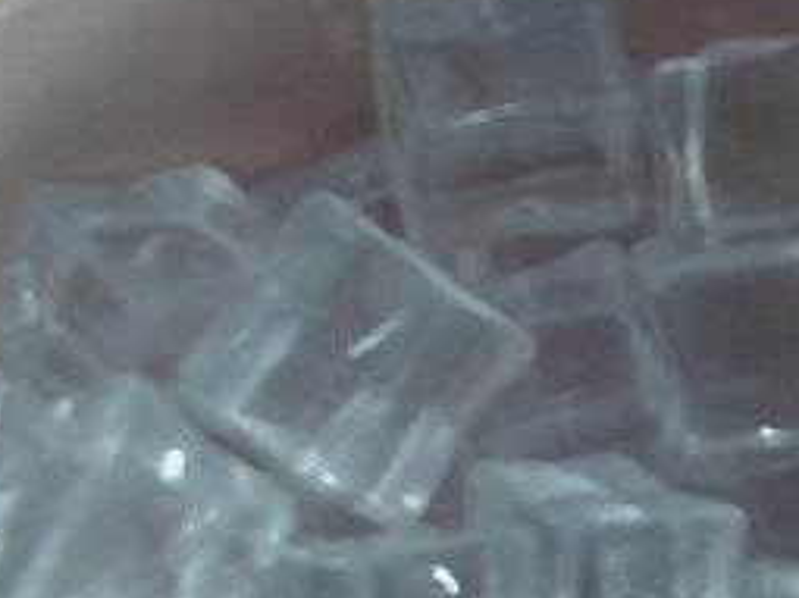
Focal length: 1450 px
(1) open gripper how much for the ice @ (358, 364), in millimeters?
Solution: About 25 millimeters, judging by the image.
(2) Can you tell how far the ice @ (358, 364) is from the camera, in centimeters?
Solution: I'd estimate 14.2 centimeters.
